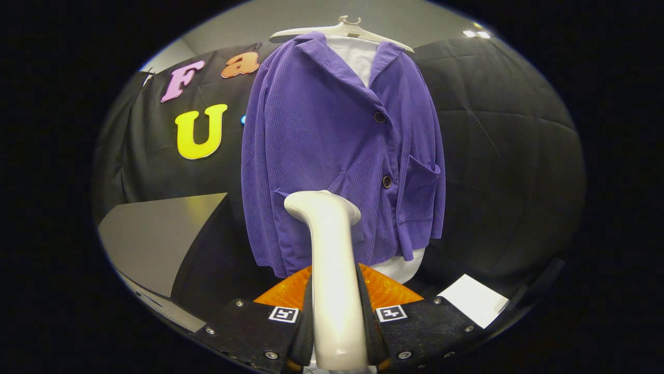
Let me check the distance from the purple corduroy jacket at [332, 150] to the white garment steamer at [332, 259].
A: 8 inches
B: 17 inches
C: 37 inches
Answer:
A
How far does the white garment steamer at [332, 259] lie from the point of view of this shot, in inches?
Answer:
5 inches
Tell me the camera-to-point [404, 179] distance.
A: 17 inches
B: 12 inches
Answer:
B
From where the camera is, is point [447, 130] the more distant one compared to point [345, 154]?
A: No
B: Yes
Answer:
B
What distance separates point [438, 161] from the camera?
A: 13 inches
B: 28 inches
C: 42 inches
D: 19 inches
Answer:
A
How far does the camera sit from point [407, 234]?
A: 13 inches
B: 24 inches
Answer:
A
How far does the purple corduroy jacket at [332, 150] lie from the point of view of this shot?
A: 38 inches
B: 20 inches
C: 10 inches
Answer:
C
